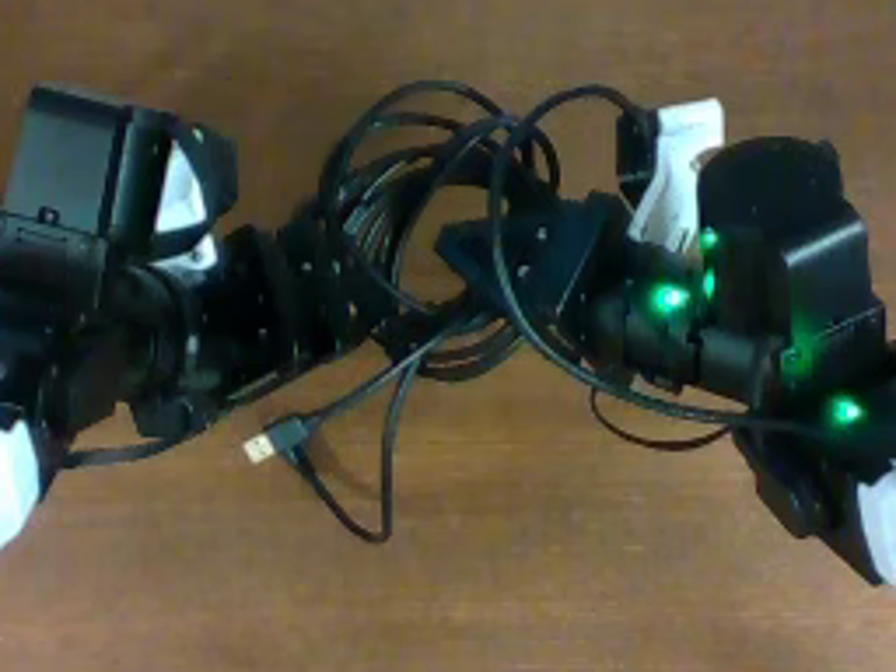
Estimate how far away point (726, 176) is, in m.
0.642
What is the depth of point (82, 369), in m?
0.551
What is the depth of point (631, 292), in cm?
71.2
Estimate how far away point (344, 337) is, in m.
0.690
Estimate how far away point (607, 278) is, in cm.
72.0
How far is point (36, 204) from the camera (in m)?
0.595
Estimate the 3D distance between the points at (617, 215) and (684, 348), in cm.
6.8
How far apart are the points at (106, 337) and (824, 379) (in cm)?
29.2
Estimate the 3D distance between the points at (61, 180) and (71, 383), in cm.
8.6
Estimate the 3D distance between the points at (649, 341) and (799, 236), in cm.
11.5
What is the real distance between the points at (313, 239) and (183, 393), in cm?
8.9
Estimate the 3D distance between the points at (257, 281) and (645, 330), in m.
0.173
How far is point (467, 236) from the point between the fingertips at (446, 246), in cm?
1.5
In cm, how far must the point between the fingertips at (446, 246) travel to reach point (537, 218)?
5.7
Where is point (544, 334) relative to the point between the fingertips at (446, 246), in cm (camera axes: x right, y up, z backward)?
4.2, -4.3, 7.3
